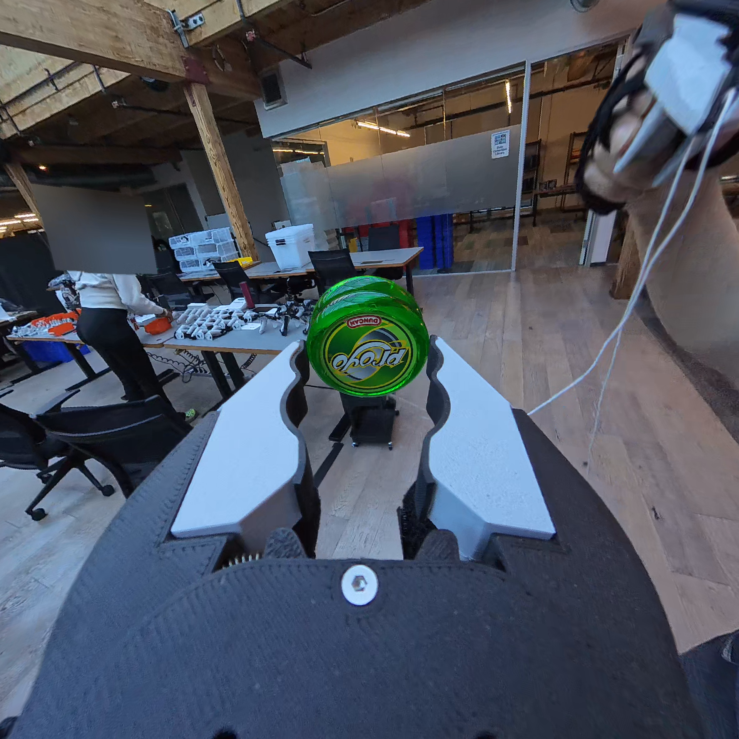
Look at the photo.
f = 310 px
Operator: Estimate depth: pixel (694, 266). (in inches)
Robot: 10.8
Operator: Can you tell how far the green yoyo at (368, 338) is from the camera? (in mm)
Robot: 134
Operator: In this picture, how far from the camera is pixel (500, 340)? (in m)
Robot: 2.962
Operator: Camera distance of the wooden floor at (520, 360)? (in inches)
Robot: 102.9
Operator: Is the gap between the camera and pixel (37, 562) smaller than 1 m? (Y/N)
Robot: N
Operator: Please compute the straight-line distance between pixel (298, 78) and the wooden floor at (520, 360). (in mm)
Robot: 5027
